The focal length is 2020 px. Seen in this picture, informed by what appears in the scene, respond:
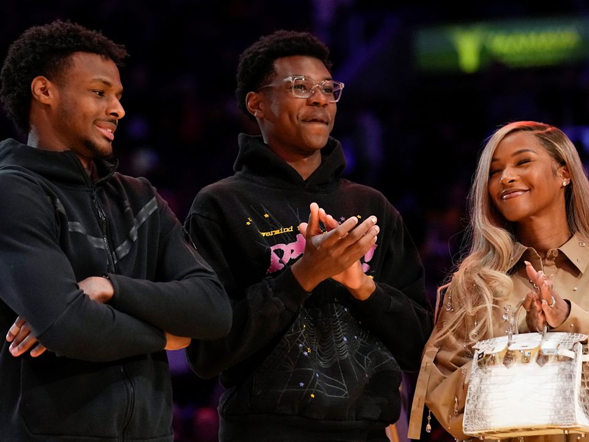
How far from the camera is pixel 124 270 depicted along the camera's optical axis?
251 inches

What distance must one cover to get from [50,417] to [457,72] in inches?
800

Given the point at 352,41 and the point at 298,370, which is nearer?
the point at 298,370

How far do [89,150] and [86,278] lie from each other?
65cm

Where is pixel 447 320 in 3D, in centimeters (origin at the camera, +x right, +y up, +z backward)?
(59, -38, -777)

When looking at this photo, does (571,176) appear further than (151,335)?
Yes

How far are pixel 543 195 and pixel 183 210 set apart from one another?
11987 mm

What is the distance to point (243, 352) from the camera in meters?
7.23

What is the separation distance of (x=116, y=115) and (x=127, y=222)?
0.41 metres

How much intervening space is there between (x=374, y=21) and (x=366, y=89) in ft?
8.03

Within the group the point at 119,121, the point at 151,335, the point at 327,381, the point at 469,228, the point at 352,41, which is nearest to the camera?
the point at 151,335

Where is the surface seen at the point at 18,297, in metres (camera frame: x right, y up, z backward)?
(-0.78, -0.22, -5.70)

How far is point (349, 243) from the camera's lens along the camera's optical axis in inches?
272

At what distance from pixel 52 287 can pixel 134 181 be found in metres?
1.30

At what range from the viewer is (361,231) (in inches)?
271

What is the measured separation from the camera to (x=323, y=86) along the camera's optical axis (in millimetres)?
8171

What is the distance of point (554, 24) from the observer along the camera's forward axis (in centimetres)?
2625

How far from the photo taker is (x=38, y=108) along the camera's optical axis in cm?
665

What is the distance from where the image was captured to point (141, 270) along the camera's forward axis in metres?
6.49

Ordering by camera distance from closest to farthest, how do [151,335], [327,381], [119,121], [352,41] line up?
[151,335] → [327,381] → [119,121] → [352,41]

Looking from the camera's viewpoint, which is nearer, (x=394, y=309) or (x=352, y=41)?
(x=394, y=309)

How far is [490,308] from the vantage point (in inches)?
296

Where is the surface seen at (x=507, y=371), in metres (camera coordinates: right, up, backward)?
(0.72, -0.51, -6.81)
